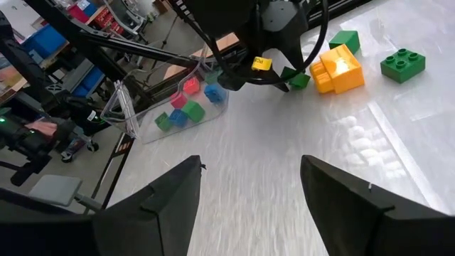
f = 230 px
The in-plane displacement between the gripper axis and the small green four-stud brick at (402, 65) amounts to 20 cm to the right and 3 cm up.
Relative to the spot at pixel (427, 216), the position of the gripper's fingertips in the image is higher.
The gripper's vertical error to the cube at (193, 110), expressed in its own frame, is 7 cm down.
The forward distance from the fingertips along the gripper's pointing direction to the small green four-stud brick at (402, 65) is 19 cm.
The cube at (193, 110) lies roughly 35 cm from the fingertips.
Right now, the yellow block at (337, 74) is 26 cm from the gripper tips.
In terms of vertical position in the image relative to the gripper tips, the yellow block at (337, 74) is further up.
